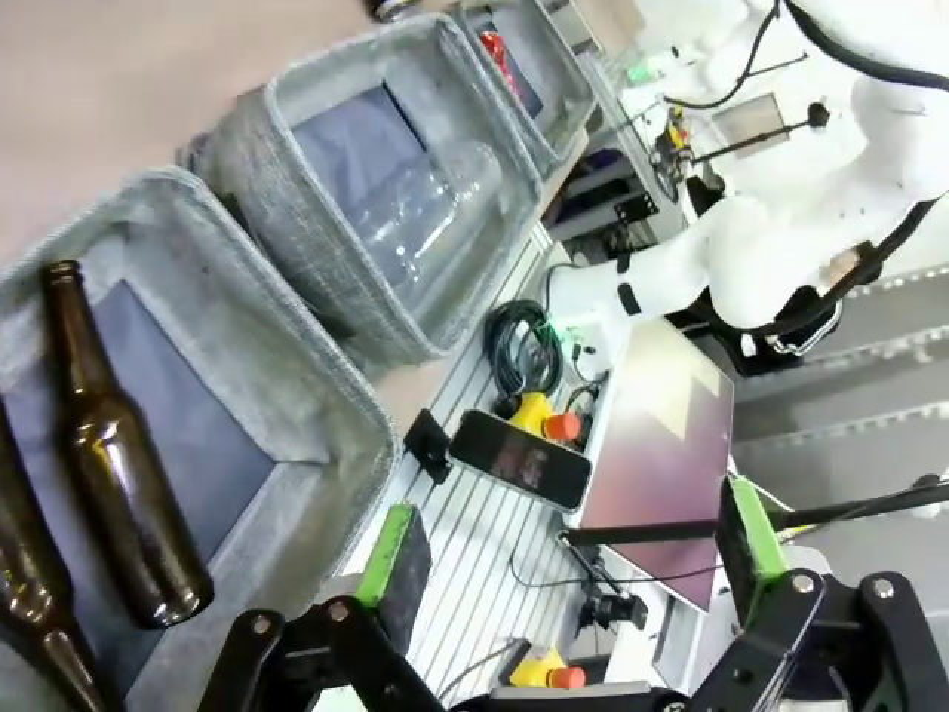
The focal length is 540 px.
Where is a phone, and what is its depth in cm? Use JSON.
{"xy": [544, 470], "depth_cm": 59.1}
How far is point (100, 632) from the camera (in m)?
0.218
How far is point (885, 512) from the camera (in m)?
0.412
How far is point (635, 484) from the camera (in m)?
0.874
